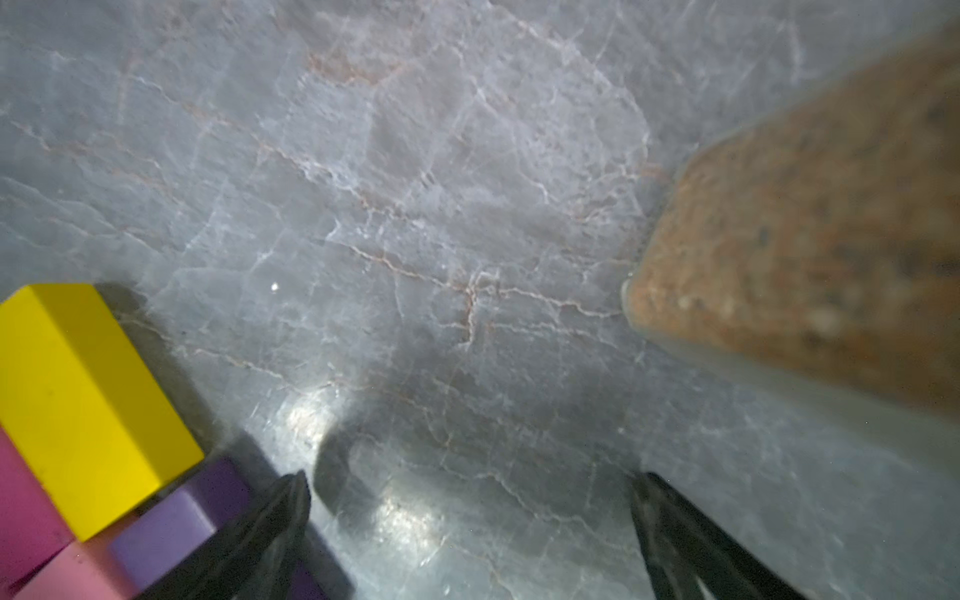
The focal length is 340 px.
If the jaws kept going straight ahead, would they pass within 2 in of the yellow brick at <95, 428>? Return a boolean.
False

